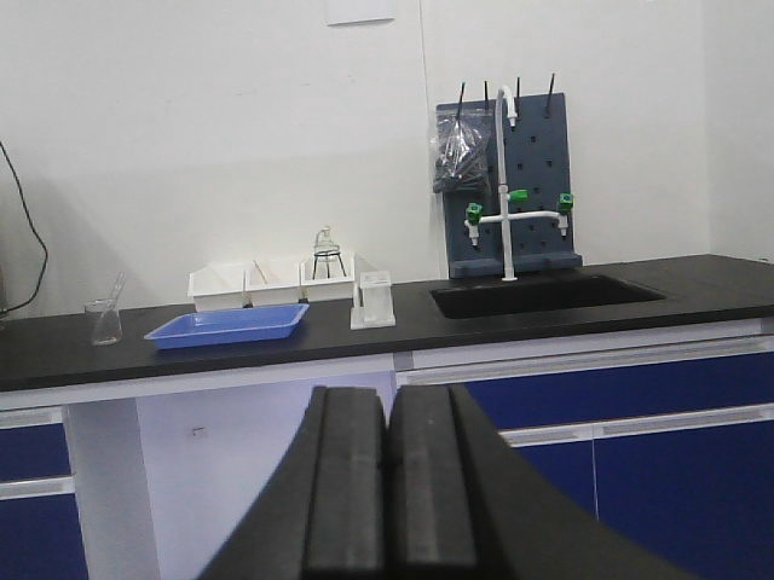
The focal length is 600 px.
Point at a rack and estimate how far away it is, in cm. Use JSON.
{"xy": [373, 302], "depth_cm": 132.9}
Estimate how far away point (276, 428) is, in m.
1.590
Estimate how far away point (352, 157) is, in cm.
187.2
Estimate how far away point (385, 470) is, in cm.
9.0
